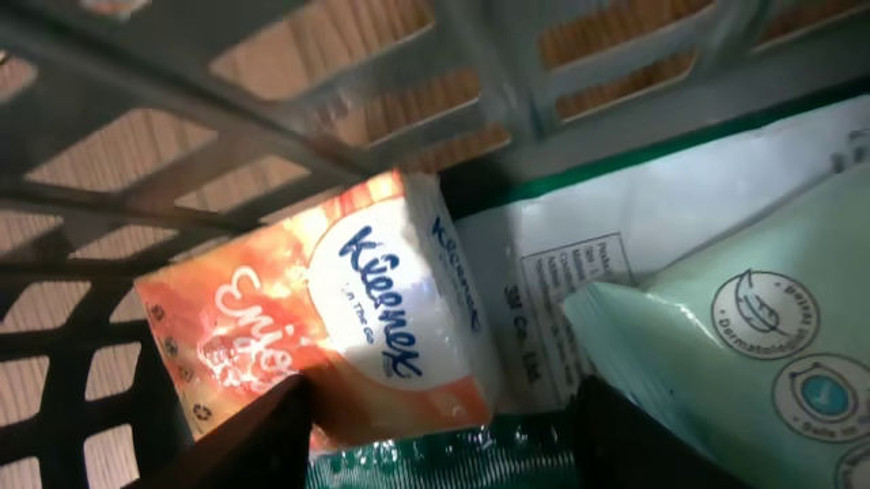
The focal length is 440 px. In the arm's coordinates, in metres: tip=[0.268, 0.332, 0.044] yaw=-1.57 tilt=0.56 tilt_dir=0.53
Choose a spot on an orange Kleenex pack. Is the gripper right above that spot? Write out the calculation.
Orange Kleenex pack: pixel (333, 299)
Where the gripper would land: (434, 401)
Gap right in the picture ≈ -0.014 m
Gap up in the picture ≈ 0.023 m
Picture right, in the arm's axes = (cos(yaw), sin(yaw)) = (cos(-1.57), sin(-1.57)) = (0.001, -1.000)
Picture up, in the arm's axes = (-sin(yaw), cos(yaw)) = (1.000, 0.001)
Move = gap right × picture right + gap up × picture up = -0.014 × (0.001, -1.000) + 0.023 × (1.000, 0.001) = (0.023, 0.014) m
New position = tip + move = (0.268, 0.332) + (0.023, 0.014) = (0.291, 0.346) m
Length of the move = √(0.023² + 0.014²) = 0.027 m
Lined up (within 0.02 m)? 0.027 ≥ 0.02, so no
